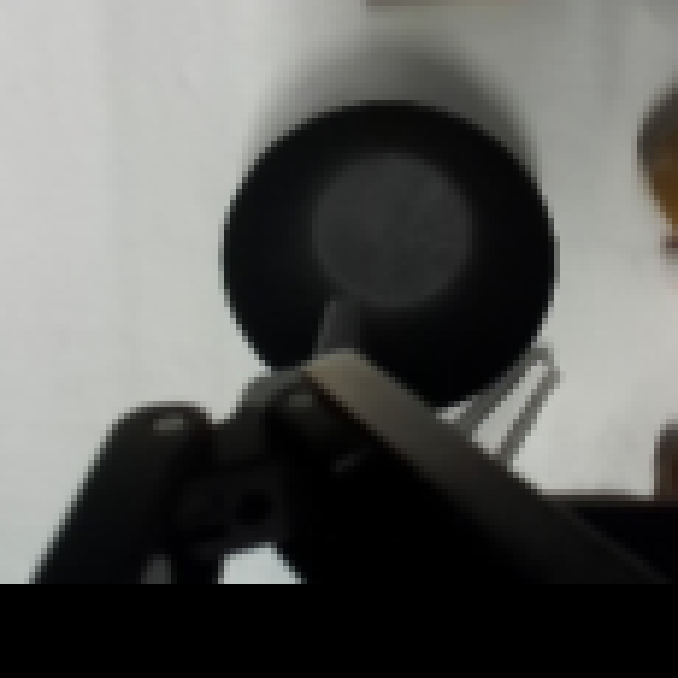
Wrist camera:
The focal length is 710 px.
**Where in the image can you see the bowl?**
(392,250)

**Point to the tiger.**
No tiger visible.

